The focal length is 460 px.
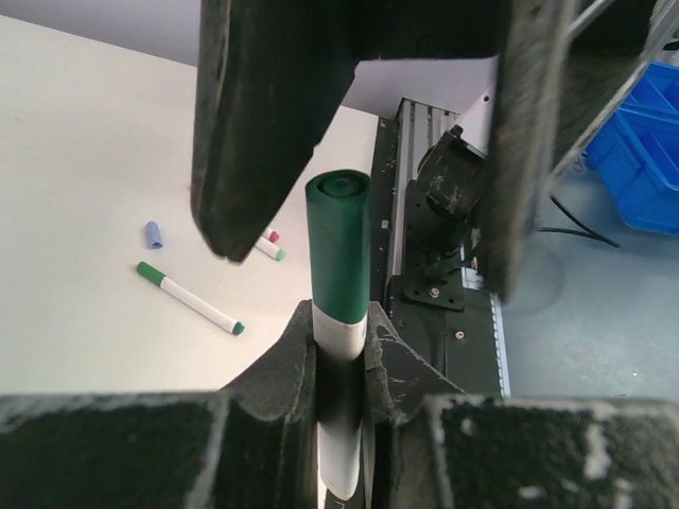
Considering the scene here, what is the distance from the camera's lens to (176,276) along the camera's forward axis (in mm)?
457

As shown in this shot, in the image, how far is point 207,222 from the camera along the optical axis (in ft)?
0.249

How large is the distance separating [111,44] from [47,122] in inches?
8.74

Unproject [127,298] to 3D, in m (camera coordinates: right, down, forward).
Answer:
(-0.199, 0.042, 0.432)

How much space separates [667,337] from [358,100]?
56.0cm

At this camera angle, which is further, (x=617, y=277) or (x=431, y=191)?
(x=617, y=277)

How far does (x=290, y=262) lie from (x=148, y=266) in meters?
0.143

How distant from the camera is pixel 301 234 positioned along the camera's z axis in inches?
20.77

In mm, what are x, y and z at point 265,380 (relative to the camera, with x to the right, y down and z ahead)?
(-14, 23, 84)

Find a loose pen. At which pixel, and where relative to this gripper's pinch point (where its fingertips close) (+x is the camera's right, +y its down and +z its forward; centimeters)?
[190, 298], offset (-14.4, 2.4, 28.8)

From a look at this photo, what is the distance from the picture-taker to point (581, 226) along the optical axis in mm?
652

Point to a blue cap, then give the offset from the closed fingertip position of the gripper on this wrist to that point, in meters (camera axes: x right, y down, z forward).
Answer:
(152, 233), offset (-0.197, -0.040, 0.329)

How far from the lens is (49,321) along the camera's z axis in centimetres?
40.1

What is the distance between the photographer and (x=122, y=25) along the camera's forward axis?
68.6 cm

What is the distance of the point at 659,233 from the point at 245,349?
648 millimetres

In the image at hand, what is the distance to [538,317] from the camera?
0.526 metres

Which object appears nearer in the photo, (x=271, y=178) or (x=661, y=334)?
(x=271, y=178)

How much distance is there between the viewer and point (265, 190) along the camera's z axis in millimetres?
87

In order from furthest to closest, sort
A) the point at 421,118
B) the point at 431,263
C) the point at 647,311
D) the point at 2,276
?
the point at 421,118
the point at 647,311
the point at 431,263
the point at 2,276
